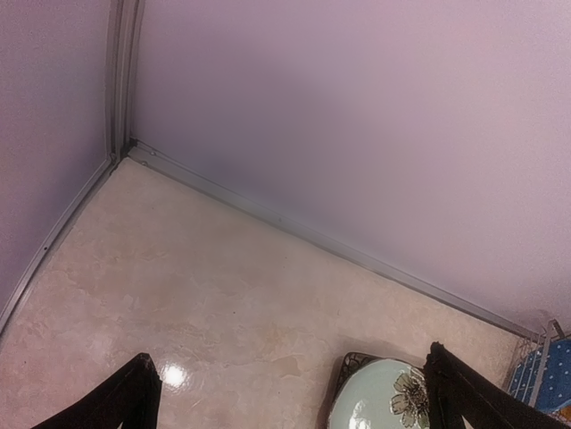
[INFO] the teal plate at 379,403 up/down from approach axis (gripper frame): Down: 30.3 cm
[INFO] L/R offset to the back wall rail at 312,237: Right: 4.3 cm
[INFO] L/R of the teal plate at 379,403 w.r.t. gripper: Right
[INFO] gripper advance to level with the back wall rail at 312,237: 38.0 cm
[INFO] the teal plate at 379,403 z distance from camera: 36.4 cm
